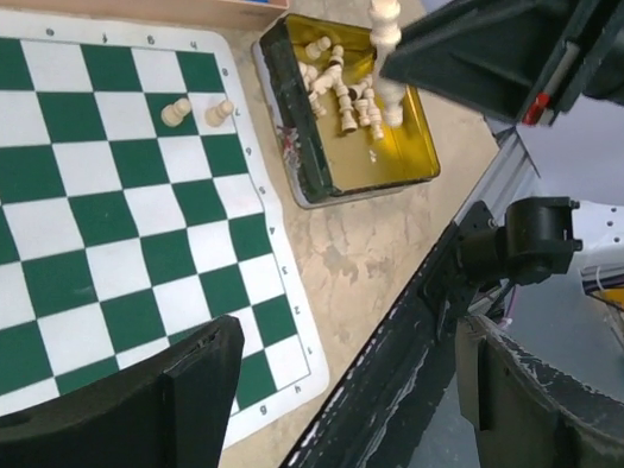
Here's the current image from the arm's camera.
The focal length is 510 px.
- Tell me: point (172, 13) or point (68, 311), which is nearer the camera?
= point (68, 311)
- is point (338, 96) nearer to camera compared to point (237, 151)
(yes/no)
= No
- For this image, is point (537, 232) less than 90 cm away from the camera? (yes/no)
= Yes
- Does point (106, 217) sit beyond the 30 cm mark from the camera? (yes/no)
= Yes
